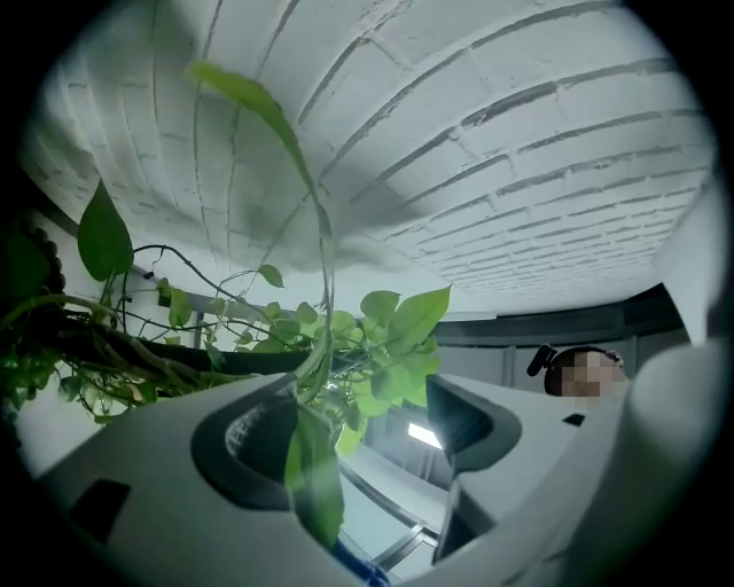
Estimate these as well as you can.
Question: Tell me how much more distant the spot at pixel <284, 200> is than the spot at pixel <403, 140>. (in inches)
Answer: 4.4

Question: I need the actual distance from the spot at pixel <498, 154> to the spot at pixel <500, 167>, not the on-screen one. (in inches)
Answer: 1.0

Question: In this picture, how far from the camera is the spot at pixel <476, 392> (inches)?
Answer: 2.9

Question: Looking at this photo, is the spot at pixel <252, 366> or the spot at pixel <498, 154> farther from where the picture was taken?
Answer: spot at pixel <252, 366>

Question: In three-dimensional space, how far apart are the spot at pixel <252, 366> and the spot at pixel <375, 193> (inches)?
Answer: 17.7

